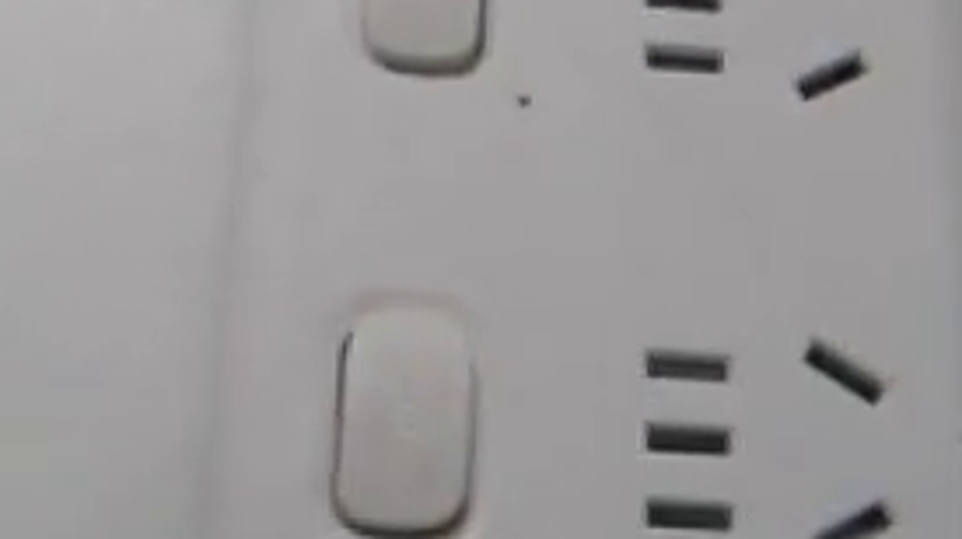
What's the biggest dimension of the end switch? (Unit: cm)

I make the end switch about 1.9 cm.

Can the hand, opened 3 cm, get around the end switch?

Yes

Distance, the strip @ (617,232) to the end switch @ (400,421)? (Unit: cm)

Straight line: 2.6 cm.

